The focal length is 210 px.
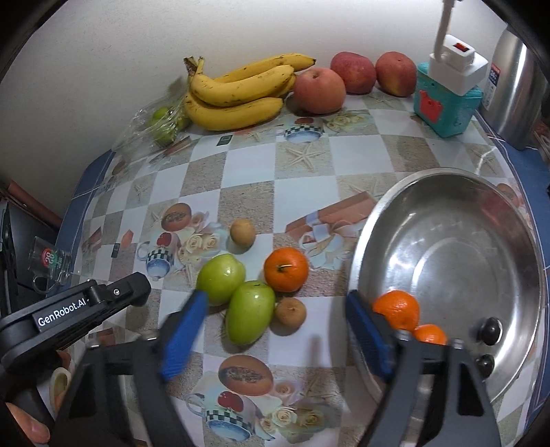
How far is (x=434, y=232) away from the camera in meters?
0.161

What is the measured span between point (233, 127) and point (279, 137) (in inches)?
3.11

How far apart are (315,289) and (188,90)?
359 millimetres

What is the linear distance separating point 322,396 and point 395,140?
0.933 ft

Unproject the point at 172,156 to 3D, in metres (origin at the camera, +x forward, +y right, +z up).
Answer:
(0.306, -0.170, 0.133)

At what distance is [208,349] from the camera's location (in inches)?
7.00

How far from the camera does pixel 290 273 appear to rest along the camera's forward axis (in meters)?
0.159

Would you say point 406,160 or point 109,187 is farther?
point 109,187

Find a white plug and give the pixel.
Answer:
(457, 72)

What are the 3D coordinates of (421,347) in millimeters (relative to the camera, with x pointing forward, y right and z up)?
(59, 58, -43)

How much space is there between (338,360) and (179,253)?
0.662ft

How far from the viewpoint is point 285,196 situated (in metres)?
0.217

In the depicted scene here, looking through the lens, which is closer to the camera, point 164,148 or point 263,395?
point 263,395

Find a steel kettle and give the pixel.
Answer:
(519, 93)

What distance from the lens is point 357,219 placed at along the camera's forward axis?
0.188 m

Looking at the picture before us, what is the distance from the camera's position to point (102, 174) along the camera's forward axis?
15.96 inches

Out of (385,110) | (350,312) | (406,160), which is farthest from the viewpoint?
(385,110)

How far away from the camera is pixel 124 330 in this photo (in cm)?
21.1

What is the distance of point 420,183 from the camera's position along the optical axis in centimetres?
15.4

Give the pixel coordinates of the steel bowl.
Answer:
[457,213]
